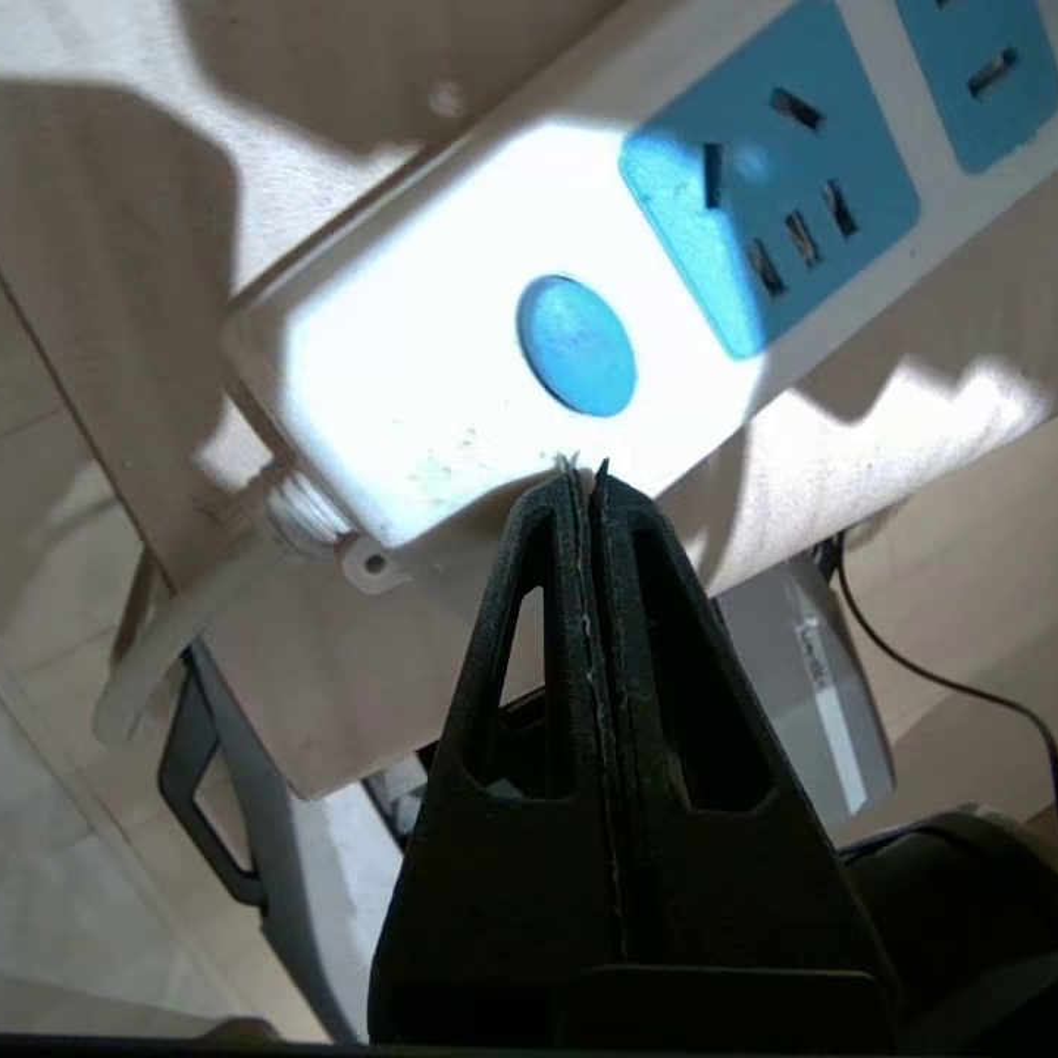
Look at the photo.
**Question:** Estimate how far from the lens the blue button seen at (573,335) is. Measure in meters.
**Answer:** It's roughly 0.133 meters from the lens.

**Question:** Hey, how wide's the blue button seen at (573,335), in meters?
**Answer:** Approximately 0.014 meters.

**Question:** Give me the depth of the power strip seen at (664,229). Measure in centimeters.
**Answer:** Roughly 13.4 centimeters from the viewpoint.

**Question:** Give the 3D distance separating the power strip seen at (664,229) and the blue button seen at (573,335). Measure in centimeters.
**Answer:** Approximately 2.0 centimeters.

